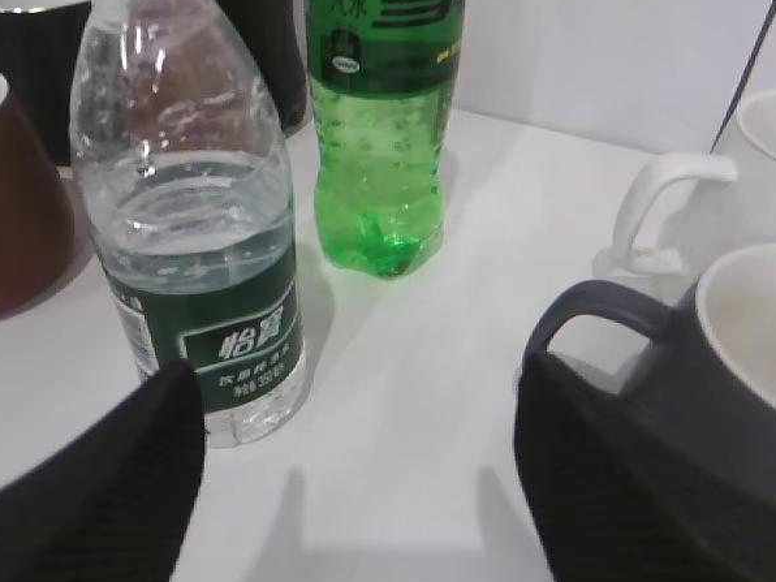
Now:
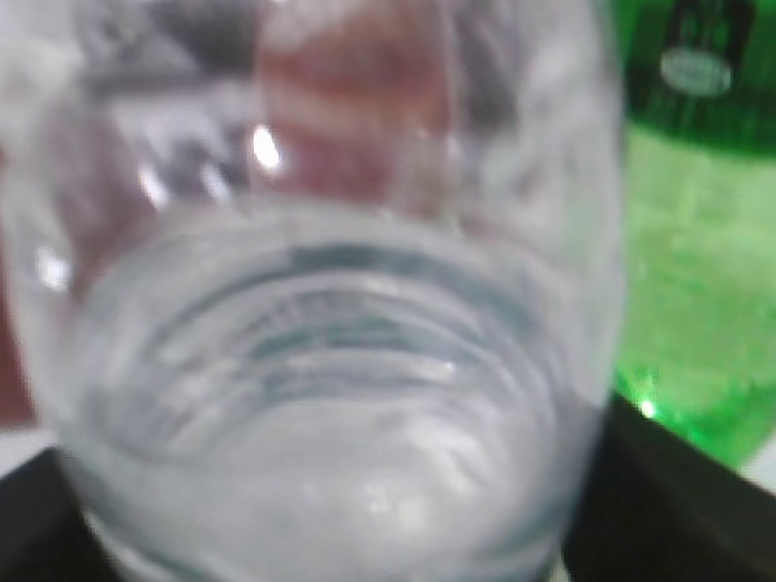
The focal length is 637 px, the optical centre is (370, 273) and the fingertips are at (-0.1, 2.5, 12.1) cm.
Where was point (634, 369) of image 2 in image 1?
[363, 214]
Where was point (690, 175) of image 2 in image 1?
[356, 107]
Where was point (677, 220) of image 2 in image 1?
[358, 129]
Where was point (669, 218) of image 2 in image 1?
[355, 128]
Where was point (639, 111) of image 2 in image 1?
[330, 82]
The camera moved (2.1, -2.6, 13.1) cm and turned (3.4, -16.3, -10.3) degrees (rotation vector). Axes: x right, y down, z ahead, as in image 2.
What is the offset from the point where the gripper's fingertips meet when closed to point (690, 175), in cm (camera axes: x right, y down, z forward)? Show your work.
Match in image 1: (356, 107)
Lens distortion: small
Without the rotation = (356, 107) rotated by (-3.4, 16.3, 10.3) degrees = (567, 158)
Shift in x = 567 − 690 = -123 px
Pixels from centre = 567 − 370 = 197 px
Depth = (focal length × move right − pixels from centre × move ahead) / shift = (637 × 2.1 − 197 × 13.1) / (-123) = (1337.7 − 2580.7) / (-123) = -1243 / (-123) = 10.1 cm
Right of the camera = (x − centre x) × depth / focal length = (690 − 370) × 10.1 / 637 = 5.1 cm
Down from the camera = (y − centre y) × depth / focal length = (175 − 273) × 10.1 / 637 = -1.6 cm
Offset = (right, down, depth) − fingertips = (5.1, -1.6, 10.1) − (-0.1, 2.5, 12.1) = (5.2, -4.1, -2.0) cm
Is that point where the fingertips would close? no
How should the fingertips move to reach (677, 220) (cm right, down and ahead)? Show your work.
Match in image 1: (358, 129)
Lens distortion: small
Without the rotation = (358, 129) rotated by (-3.4, 16.3, 10.3) degrees = (565, 180)
Shift in x = 565 − 677 = -112 px
Pixels from centre = 565 − 370 = 195 px
Depth = (focal length × move right − pixels from centre × move ahead) / shift = (637 × 2.1 − 195 × 13.1) / (-112) = (1337.7 − 2554.5) / (-112) = -1216.8 / (-112) = 10.9 cm
Right of the camera = (x − centre x) × depth / focal length = (677 − 370) × 10.9 / 637 = 5.3 cm
Down from the camera = (y − centre y) × depth / focal length = (220 − 273) × 10.9 / 637 = -0.9 cm
Offset = (right, down, depth) − fingertips = (5.3, -0.9, 10.9) − (-0.1, 2.5, 12.1) = (5.4, -3.4, -1.2) cm
Is that point where the fingertips would close? no
